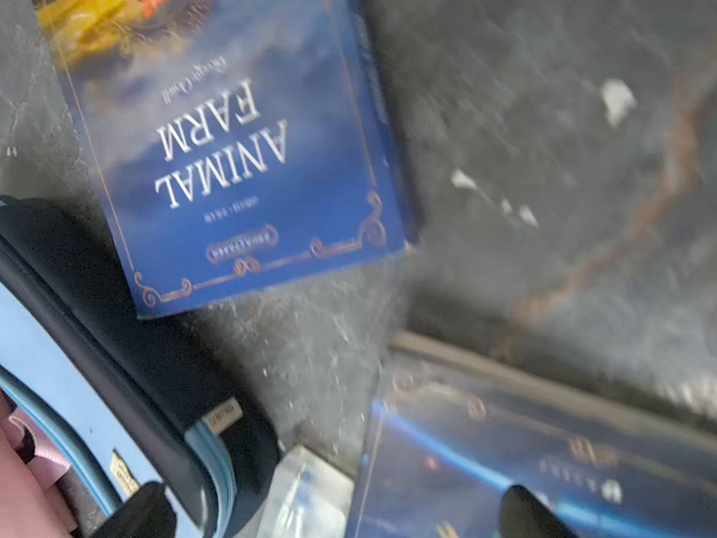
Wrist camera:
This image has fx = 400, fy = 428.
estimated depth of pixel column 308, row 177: 0.16 meters
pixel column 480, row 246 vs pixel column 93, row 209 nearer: pixel column 480, row 246
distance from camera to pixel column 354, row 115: 0.14 meters
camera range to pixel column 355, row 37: 0.14 meters
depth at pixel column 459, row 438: 0.15 meters
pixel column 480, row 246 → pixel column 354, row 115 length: 0.06 meters
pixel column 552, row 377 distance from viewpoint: 0.15 meters
